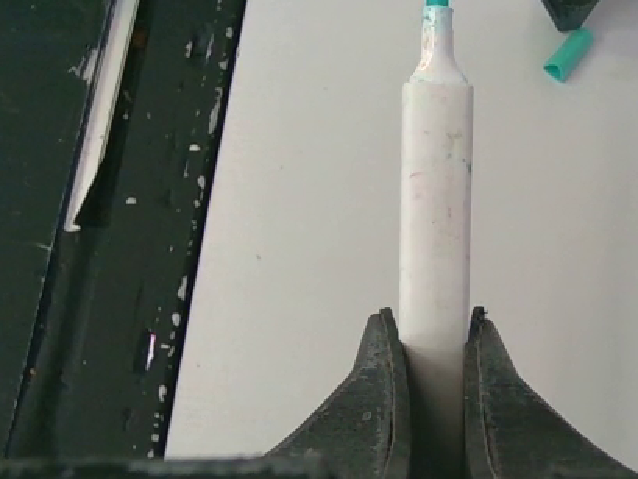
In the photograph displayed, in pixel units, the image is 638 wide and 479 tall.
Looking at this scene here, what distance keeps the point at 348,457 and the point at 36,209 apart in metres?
0.292

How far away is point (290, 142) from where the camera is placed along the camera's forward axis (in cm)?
34.3

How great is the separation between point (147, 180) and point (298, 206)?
0.072 meters

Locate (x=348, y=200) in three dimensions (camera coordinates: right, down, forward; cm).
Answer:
(1.6, -1.9, 33.5)

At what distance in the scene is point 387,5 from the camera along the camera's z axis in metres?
0.360

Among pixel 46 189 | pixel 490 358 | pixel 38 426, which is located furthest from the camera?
pixel 46 189

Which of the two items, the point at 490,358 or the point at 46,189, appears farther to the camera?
the point at 46,189

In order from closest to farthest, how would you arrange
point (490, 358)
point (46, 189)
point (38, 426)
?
1. point (490, 358)
2. point (38, 426)
3. point (46, 189)

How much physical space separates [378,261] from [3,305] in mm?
167

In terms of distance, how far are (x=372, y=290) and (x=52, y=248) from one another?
0.146 meters

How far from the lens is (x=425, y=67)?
0.113 metres

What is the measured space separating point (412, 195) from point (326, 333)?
212 millimetres

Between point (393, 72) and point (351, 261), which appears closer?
point (351, 261)

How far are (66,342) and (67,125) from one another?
0.102 metres

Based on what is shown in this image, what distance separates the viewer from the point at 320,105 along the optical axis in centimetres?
34.8

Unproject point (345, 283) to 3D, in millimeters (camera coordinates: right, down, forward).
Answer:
(14, 21, 325)

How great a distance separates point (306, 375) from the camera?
31.6 centimetres

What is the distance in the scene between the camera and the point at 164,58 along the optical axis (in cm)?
35.6

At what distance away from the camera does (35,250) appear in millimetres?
331

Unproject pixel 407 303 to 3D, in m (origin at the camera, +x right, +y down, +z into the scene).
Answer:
(0.016, 0.011, 0.117)

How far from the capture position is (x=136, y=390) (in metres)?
0.317

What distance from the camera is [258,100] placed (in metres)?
0.349

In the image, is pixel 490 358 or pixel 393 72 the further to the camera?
pixel 393 72
